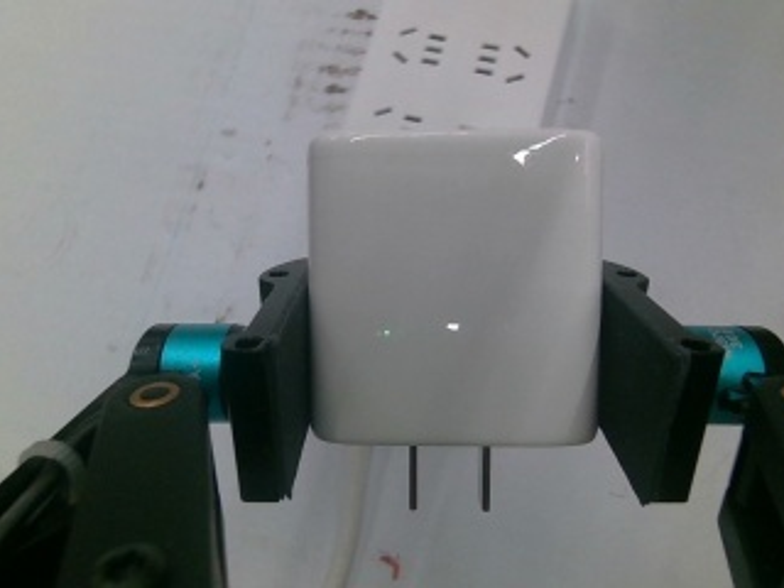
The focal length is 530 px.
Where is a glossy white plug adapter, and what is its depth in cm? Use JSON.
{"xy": [454, 214], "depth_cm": 8.6}
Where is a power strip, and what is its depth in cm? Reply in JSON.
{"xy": [466, 55], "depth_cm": 24.0}
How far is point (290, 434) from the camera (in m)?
0.08
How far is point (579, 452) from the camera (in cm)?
22.6
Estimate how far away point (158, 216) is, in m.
0.27
